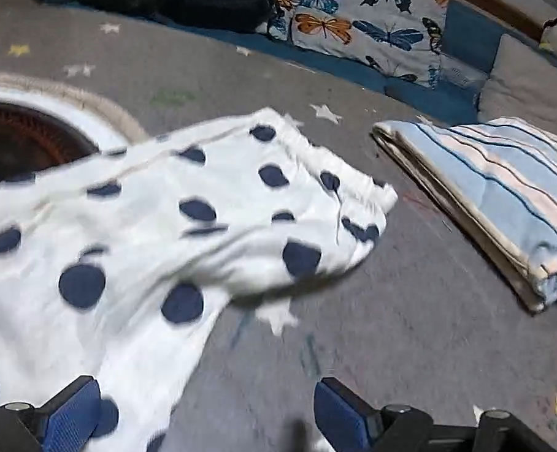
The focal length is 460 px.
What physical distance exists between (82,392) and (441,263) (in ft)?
0.757

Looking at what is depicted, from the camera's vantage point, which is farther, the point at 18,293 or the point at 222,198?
the point at 222,198

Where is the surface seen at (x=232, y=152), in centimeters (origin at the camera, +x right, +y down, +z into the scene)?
(-2.7, -4.5, 27.3)

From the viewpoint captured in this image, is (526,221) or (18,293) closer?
(18,293)

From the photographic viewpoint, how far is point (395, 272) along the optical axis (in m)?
0.253

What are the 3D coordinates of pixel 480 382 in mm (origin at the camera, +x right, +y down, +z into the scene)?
(109, 78, 213)

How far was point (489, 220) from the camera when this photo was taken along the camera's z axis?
0.292 meters

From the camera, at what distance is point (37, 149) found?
244 millimetres

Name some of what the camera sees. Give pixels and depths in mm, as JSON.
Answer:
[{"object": "dotted trousers", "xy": [83, 242], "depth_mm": 184}, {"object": "folded blue-striped cloth", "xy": [513, 193], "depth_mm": 300}]

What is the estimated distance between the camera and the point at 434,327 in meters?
0.231

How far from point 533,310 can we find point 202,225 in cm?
22.3

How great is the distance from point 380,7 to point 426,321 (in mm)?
1623

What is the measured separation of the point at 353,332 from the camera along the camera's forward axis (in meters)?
0.211

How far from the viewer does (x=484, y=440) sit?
0.077m

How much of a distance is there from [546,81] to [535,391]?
72.48 inches

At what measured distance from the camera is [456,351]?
0.224 metres

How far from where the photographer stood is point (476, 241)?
303mm

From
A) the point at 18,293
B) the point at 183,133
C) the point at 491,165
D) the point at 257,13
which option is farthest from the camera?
the point at 257,13
